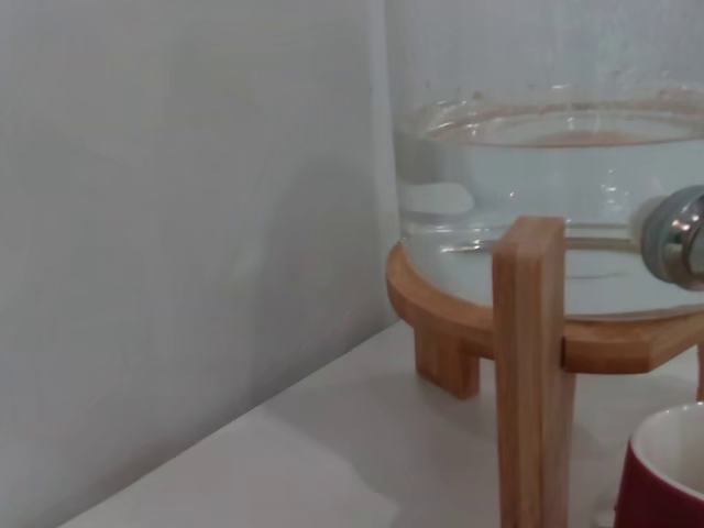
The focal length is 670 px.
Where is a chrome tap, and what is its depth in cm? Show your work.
Position in the image: (681, 235)
Edges: (671, 194), (671, 283)
Size in pixels = 283 − 194 = 89 px
Real size ≈ 2.7 cm
Depth = focal length × real size / size in pixels = 670 × 2.7 / 89 = 20.3 cm
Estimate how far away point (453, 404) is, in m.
0.36
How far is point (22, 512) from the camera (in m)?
0.30
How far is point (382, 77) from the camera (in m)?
0.41
